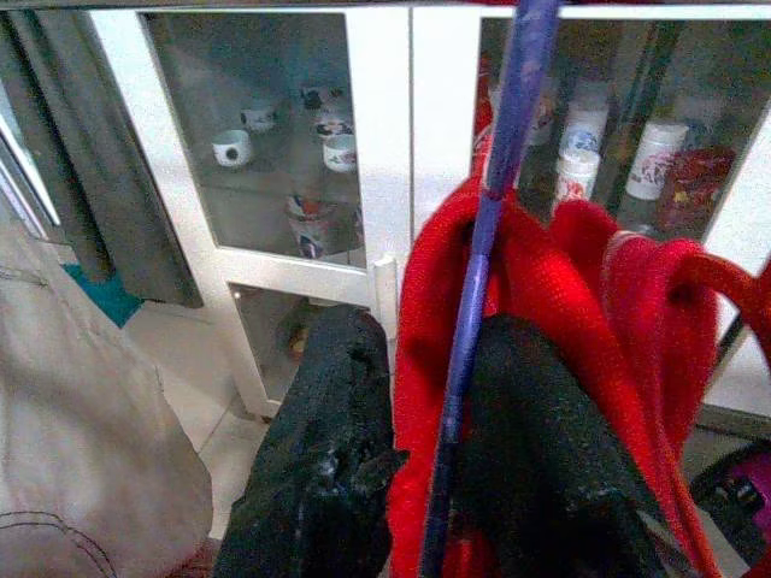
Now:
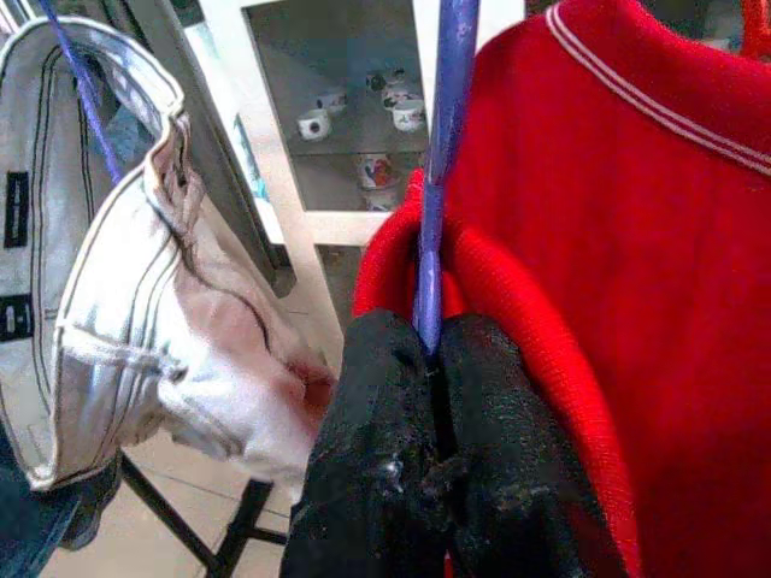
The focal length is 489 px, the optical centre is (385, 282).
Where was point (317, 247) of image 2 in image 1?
[231, 285]
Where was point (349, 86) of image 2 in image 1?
[280, 102]
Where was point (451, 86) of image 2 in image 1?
moved
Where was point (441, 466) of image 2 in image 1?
on the gripper
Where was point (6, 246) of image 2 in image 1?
out of view
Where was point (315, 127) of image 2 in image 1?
[232, 153]
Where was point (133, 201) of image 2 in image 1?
out of view
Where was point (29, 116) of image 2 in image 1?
out of view
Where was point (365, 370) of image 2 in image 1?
on the gripper
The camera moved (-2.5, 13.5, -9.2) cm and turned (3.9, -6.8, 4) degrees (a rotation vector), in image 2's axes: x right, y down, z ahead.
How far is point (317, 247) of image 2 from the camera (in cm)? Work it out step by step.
Match in image 1: (231, 285)
Lens distortion: small
Corrected for the turn = (231, 285) rotated by (-3.9, 6.8, -4) degrees = (294, 326)
Disparity in y = 326 - 247 = 79 px
Pixels from centre = 326 - 282 = 44 px
Depth = (focal length * move down - pixels from centre * move ahead) / disparity = (489 * 13.5 - 44 * (-9.2)) / 79 = (6601.5 - (-404.8)) / 79 = 7006.3 / 79 = 88.7 cm
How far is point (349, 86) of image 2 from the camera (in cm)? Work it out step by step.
Match in image 1: (280, 102)
Lens distortion: small
Corrected for the turn = (280, 102) rotated by (-3.9, 6.8, -4) degrees = (330, 147)
Disparity in y = 147 - 86 = 61 px
Pixels from centre = 147 - 282 = -135 px
Depth = (focal length * move down - pixels from centre * move ahead) / disparity = (489 * 13.5 - (-135) * (-9.2)) / 61 = (6601.5 - 1242) / 61 = 5359.5 / 61 = 87.9 cm
